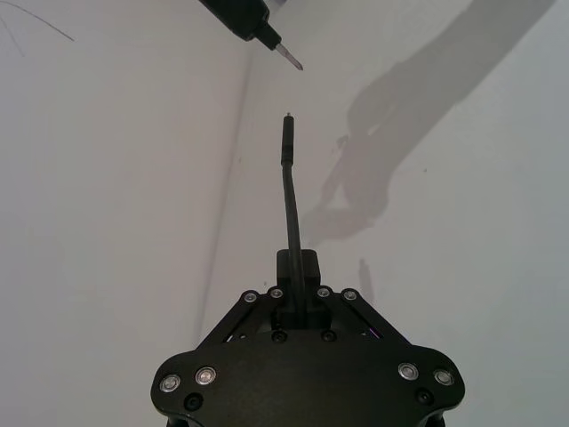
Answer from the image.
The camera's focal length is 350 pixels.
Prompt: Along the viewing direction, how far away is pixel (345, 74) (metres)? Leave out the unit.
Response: 0.479

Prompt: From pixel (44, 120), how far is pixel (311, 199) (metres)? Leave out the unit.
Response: 0.450

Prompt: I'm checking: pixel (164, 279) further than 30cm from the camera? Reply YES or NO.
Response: YES

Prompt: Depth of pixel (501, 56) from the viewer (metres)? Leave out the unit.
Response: 0.290

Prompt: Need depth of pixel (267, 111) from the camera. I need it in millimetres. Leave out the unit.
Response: 636

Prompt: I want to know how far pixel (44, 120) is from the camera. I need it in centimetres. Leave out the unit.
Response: 54.2

